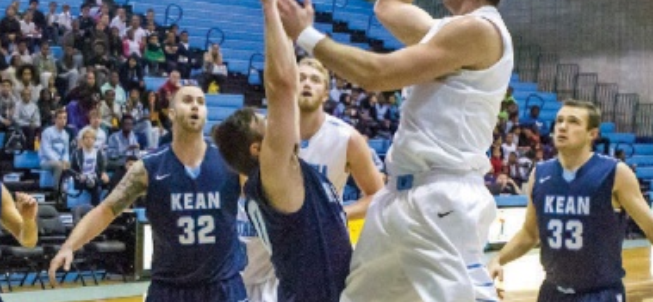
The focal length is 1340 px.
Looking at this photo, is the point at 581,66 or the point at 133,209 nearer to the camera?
the point at 133,209

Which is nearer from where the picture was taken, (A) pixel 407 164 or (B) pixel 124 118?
(A) pixel 407 164

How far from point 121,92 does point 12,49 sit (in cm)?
168

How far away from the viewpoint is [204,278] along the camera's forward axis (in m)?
6.00

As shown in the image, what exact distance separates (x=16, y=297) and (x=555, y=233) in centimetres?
864

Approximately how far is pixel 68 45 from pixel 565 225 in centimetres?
1400

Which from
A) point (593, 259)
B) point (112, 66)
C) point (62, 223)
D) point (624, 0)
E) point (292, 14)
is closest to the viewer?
point (292, 14)

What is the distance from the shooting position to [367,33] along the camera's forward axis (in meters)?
29.1

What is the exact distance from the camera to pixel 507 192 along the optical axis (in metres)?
19.9

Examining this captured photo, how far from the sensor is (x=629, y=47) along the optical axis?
29.8 meters

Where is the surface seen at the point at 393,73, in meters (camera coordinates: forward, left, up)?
(4.03, -0.20, 0.23)

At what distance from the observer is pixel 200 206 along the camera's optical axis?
618 centimetres

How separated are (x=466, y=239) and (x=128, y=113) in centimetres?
1342

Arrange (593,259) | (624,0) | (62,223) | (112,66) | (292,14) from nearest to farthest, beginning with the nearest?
(292,14)
(593,259)
(62,223)
(112,66)
(624,0)

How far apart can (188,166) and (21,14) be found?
51.0ft

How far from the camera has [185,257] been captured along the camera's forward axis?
6.04 meters

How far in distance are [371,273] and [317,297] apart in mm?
201

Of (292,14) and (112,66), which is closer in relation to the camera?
(292,14)

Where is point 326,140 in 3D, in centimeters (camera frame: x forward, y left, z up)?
(623, 0, 5)

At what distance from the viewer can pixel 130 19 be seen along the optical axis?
22579 mm

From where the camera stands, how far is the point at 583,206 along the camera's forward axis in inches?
246

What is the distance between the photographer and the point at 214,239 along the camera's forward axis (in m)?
6.11

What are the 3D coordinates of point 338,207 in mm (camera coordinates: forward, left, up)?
(4021, -36, -170)
